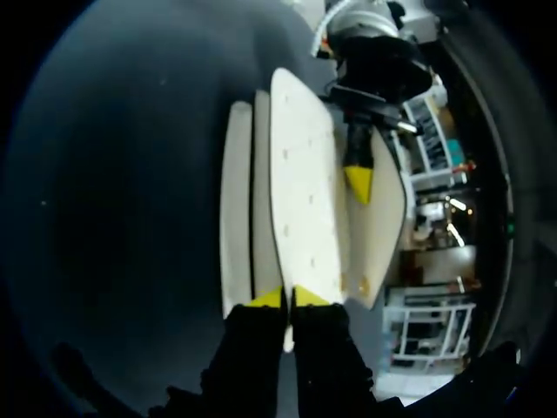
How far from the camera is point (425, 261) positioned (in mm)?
3918

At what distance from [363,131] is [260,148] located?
0.342 ft

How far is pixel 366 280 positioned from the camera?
15.8 centimetres

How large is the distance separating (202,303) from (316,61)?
0.564m

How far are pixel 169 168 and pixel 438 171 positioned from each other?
2782mm

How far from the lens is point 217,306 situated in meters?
0.124

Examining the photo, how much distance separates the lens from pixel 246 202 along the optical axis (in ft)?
0.486

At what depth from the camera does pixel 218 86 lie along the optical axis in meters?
0.148

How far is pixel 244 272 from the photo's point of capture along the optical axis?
139 millimetres

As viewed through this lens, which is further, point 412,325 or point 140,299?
point 412,325

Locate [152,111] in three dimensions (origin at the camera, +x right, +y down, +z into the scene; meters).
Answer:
(-0.106, -0.083, 0.099)

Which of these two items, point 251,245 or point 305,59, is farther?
point 305,59

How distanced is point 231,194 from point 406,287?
3777mm

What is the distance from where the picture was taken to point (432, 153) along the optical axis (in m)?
1.858

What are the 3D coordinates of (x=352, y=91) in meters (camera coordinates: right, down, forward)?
(0.064, -0.126, 0.146)

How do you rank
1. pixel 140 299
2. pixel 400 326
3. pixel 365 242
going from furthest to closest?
pixel 400 326
pixel 365 242
pixel 140 299

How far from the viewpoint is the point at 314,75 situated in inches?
12.96

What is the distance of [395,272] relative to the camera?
12.567ft

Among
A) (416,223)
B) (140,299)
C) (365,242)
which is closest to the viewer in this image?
(140,299)

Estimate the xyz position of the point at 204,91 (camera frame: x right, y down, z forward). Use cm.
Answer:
(-8.0, -12.1, 13.6)

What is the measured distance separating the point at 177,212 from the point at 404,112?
121.12 inches

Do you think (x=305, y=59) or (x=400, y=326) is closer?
(x=305, y=59)

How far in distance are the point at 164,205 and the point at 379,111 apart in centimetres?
21.0
